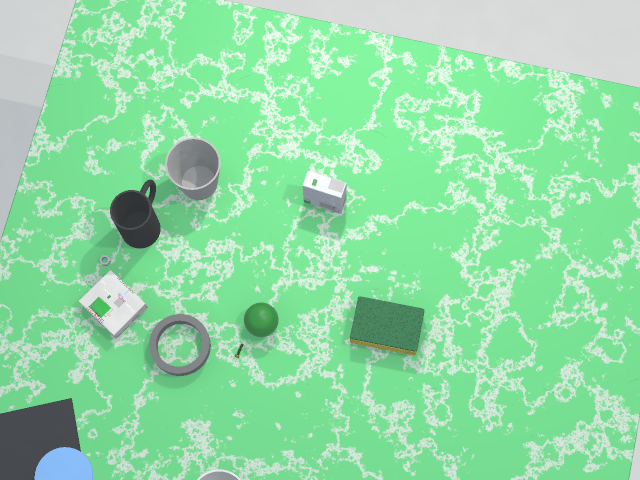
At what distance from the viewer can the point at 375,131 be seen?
7.529 feet

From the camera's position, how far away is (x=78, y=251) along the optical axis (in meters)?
2.24

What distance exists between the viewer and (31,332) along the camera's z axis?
2.21m

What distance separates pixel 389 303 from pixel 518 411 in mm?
271

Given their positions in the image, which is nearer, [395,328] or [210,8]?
[395,328]

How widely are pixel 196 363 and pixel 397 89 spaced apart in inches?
23.15

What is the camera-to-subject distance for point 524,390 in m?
2.17

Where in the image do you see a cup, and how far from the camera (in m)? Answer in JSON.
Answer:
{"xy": [194, 167], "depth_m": 2.278}

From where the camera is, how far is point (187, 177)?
2.27 meters

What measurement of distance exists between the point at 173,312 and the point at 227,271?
0.11m

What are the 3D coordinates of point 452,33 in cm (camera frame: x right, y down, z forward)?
(31.4, -48.9, 316.7)

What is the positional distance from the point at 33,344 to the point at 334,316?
49.7 cm

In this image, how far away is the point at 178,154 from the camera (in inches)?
87.20

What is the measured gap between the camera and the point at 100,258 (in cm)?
223.2

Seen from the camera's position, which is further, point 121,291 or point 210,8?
point 210,8

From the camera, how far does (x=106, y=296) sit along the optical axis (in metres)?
2.19

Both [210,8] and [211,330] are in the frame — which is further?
[210,8]

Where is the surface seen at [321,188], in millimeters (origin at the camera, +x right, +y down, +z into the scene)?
(2, -84, 2173)
